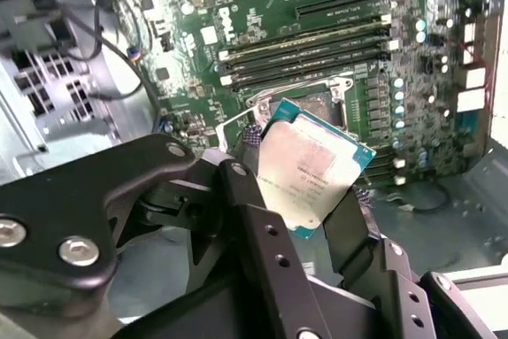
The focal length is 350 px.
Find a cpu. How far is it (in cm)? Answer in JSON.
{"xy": [308, 172], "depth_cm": 14.4}
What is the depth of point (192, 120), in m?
0.352
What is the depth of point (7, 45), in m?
0.247
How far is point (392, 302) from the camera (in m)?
0.089
